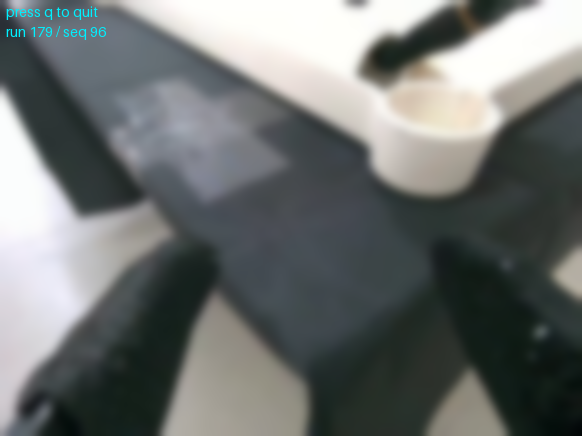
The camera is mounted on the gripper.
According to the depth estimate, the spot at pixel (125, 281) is 7 centimetres from the camera.
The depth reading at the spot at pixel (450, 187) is 21 centimetres.
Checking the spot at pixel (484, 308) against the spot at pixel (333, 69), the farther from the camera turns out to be the spot at pixel (333, 69).
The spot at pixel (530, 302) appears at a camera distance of 7 centimetres.
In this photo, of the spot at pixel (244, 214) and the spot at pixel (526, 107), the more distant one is the spot at pixel (526, 107).
